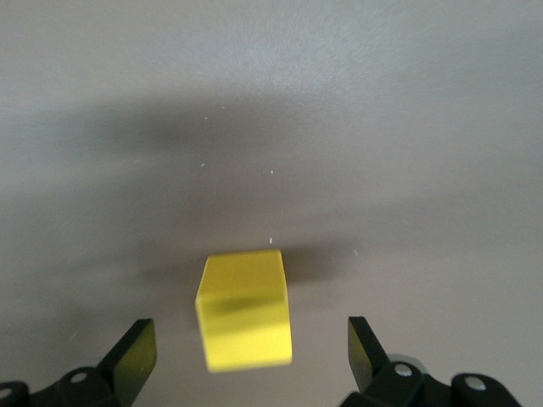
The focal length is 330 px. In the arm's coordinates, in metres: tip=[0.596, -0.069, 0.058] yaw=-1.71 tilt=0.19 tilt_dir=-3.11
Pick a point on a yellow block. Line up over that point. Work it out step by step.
Yellow block: pixel (242, 300)
Where the gripper would land: (252, 300)
Error right in the picture ~ -0.006 m
Error up in the picture ~ 0.000 m
Picture right, in the arm's axes = (cos(yaw), sin(yaw)) = (cos(-1.71), sin(-1.71)) = (-0.139, -0.990)
Picture up, in the arm's axes = (-sin(yaw), cos(yaw)) = (0.990, -0.139)
Move = error right * picture right + error up * picture up = -0.006 * (-0.139, -0.990) + 0.000 * (0.990, -0.139) = (0.001, 0.006) m
New position = tip + move = (0.596, -0.069) + (0.001, 0.006) = (0.597, -0.063) m
Distance to move = sqrt(0.001**2 + 0.006**2) = 0.006 m
Lined up already (within 0.02 m)? 0.006 < 0.02, so yes
